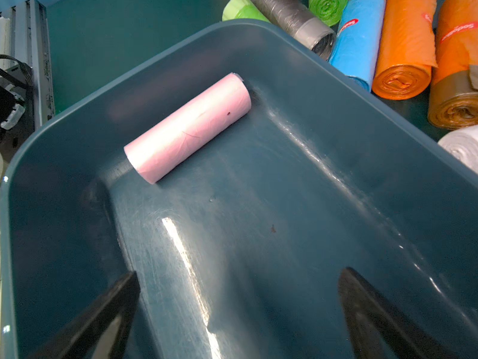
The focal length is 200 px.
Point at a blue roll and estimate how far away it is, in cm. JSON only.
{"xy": [355, 53], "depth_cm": 20.2}
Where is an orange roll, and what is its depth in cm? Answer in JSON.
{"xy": [407, 60], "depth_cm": 19.1}
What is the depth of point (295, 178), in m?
0.193
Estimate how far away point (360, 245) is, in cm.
16.5
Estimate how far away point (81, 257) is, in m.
0.161
